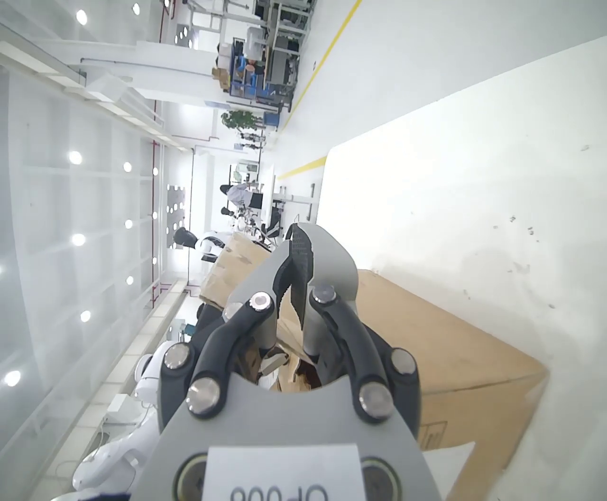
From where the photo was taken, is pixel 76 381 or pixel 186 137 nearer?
pixel 76 381

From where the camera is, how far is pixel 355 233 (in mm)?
511

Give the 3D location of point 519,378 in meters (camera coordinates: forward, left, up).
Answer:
(0.148, -0.161, -0.102)

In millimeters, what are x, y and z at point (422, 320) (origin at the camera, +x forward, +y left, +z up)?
(222, -124, -83)

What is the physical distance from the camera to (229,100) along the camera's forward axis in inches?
217.23

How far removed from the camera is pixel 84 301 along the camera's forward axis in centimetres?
442.9

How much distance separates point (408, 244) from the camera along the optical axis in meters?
0.336

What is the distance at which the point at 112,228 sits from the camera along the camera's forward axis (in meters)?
5.093

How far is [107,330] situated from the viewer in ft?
16.568

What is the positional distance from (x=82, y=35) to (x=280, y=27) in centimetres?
356.4

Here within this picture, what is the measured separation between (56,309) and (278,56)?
6.442m

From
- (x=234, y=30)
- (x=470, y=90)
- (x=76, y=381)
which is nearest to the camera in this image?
(x=470, y=90)

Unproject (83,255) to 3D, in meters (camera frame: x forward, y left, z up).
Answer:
(4.370, 4.308, -0.351)

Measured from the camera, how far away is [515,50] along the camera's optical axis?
71.0 centimetres

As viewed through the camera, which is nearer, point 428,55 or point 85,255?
point 428,55

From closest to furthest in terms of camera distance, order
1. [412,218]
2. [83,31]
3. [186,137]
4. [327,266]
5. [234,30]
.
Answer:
[327,266], [412,218], [83,31], [234,30], [186,137]

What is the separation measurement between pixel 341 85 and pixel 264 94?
148.03 inches

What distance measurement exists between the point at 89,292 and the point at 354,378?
6368 millimetres

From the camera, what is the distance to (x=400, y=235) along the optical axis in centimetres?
35.8

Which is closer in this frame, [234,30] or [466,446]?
[466,446]

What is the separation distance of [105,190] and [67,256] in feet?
5.334

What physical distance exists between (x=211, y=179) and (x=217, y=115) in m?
1.874

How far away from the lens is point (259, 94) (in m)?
5.388
